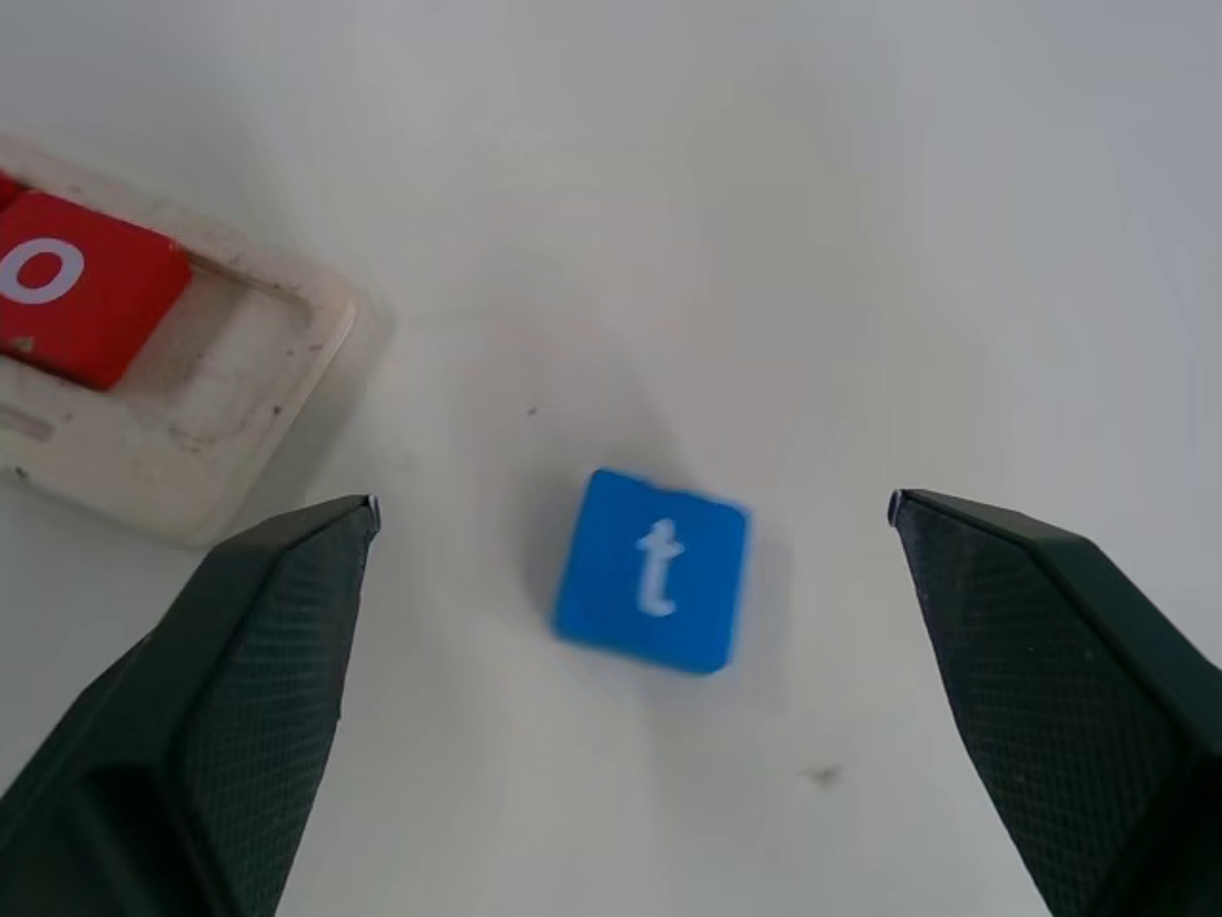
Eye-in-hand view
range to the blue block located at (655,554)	0.131 meters
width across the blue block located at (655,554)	0.030 meters
